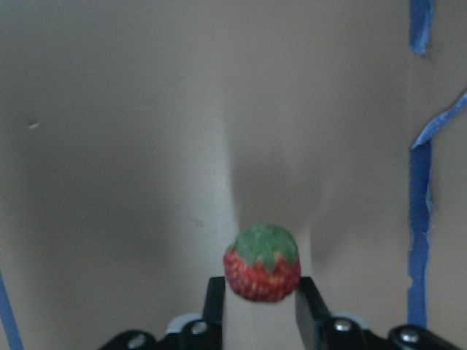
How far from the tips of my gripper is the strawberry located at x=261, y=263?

0.03 m

